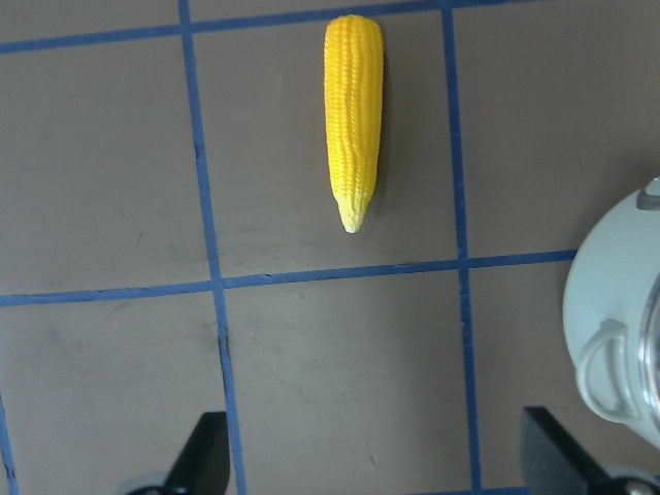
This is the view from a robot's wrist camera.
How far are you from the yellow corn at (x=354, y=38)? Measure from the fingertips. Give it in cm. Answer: 32.8cm.
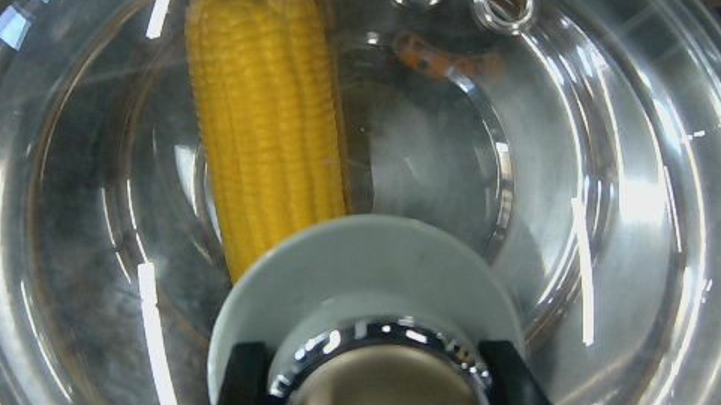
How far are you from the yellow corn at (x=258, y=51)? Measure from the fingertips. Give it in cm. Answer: 11.1cm.
